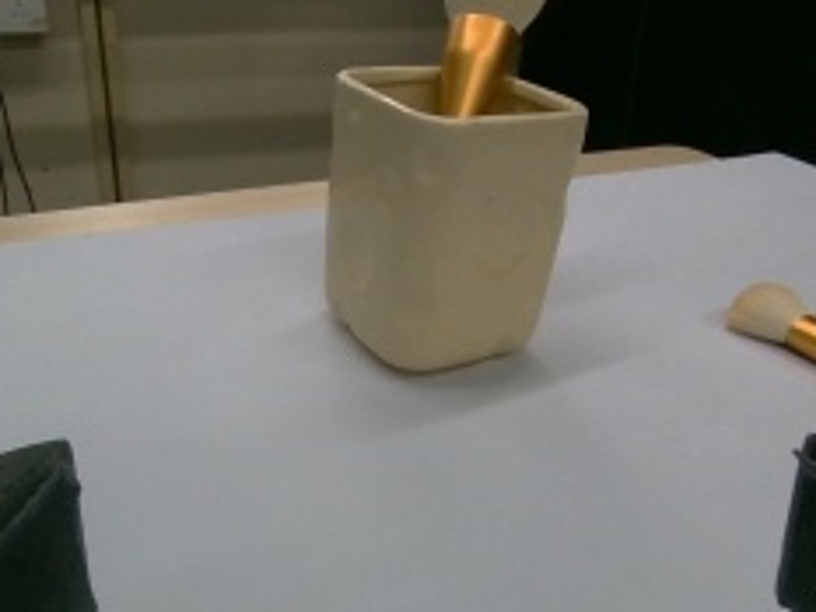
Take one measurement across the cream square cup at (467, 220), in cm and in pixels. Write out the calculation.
Actual span ≈ 9.5 cm
Edges: (331, 213), (562, 226)
Apparent span = √((562 − 331)² + (226 − 213)²) = 231 px
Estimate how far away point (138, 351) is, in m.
0.328
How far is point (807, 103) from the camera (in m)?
1.146
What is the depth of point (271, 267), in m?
0.406
